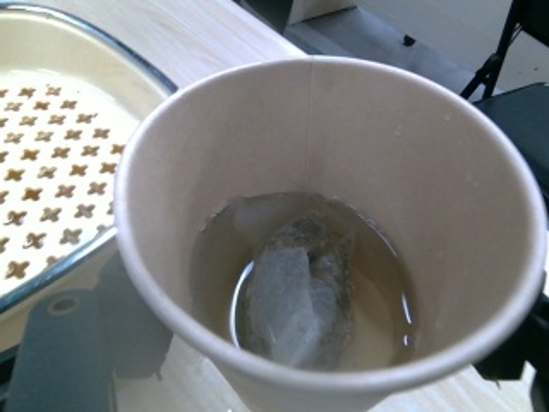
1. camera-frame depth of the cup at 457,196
approx. 88 millimeters
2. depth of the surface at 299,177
approx. 132 millimeters
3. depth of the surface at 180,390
approx. 196 millimeters
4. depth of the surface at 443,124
approx. 87 millimeters
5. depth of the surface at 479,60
approx. 1306 millimeters
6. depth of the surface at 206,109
approx. 90 millimeters
